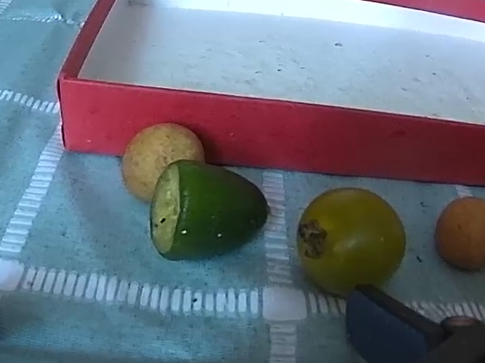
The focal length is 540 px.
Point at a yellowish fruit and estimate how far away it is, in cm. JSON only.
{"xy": [162, 162], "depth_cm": 18.5}
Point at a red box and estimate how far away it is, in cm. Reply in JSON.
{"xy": [329, 133], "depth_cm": 20.0}
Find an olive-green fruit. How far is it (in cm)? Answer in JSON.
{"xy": [351, 238], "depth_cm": 15.2}
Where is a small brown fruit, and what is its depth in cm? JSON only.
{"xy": [469, 233], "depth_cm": 16.4}
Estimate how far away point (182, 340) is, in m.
0.148
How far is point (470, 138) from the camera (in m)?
0.194
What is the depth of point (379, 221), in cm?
15.5
